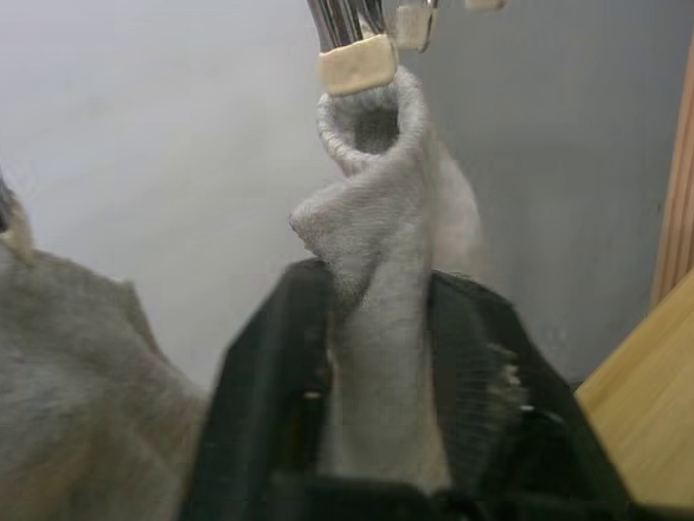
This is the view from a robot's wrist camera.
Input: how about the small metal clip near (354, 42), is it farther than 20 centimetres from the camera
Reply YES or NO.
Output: NO.
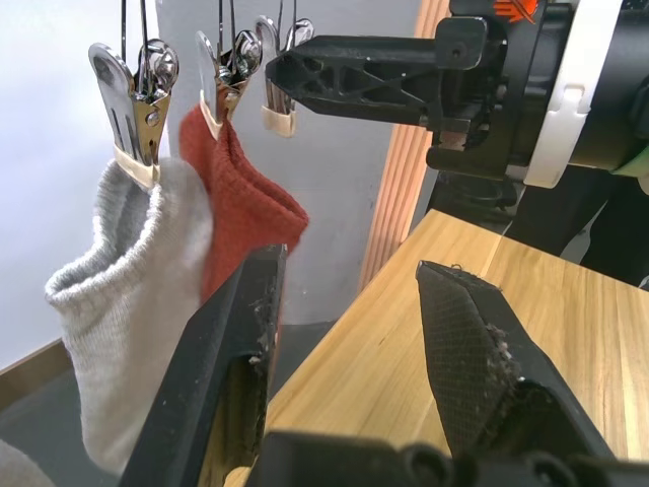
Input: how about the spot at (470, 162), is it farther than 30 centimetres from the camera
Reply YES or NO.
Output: NO.
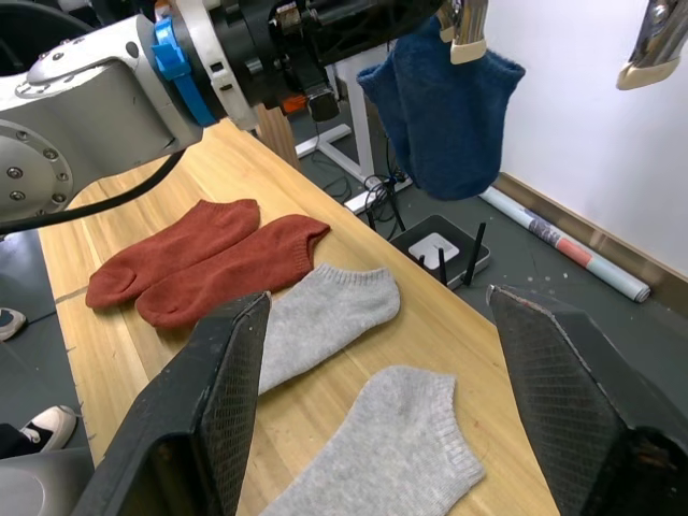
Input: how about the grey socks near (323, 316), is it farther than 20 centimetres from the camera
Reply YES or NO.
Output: YES.
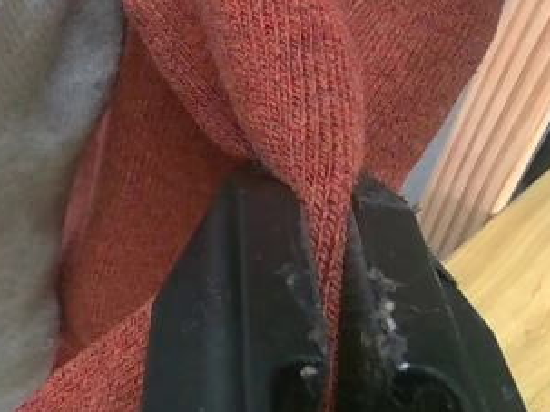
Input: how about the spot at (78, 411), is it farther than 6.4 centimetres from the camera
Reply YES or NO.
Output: YES.
